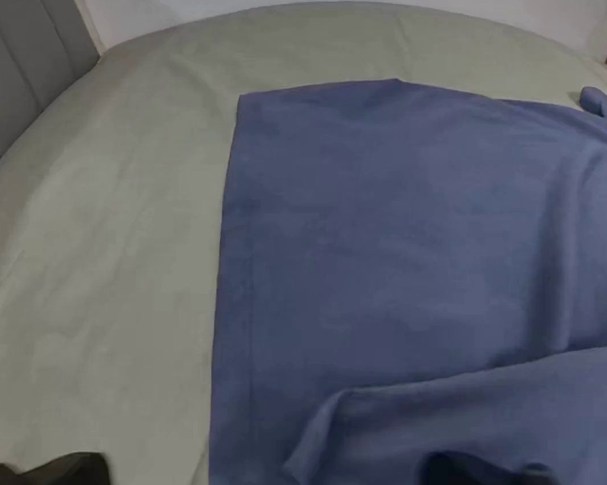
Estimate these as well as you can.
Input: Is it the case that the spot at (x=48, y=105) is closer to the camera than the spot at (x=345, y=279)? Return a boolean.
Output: False
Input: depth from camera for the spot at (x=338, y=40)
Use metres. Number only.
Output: 0.428
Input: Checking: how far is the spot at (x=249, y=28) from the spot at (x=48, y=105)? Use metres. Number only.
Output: 0.413
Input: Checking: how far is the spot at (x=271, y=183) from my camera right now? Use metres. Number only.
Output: 0.218
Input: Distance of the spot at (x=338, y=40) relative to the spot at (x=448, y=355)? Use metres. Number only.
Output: 0.453
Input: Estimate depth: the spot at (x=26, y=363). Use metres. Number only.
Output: 0.142
